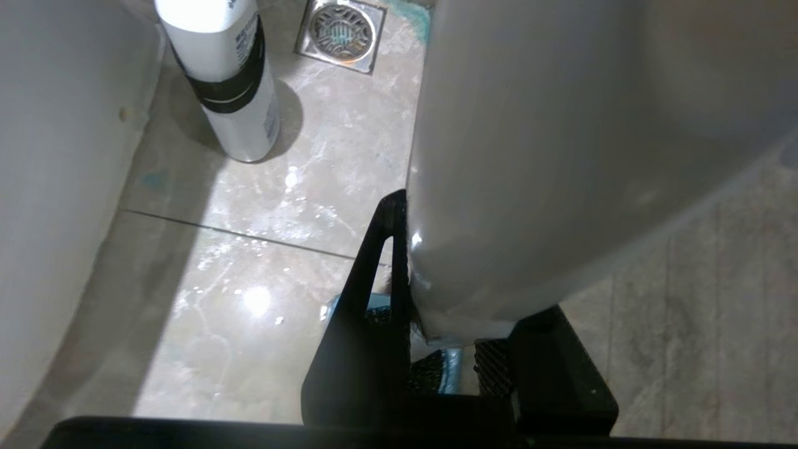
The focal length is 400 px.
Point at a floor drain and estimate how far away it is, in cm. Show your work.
Location: (339, 25)
Endpoints: (301, 23), (378, 41)
Size in pixels = √((378 - 301)² + (41 - 23)²) = 79 px
True size ≈ 10.0 cm
Depth = focal length · true size / size in pixels = 400 · 10.0 / 79 = 50.6 cm
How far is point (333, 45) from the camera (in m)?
0.509
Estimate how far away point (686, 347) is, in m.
0.522
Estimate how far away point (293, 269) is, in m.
0.450
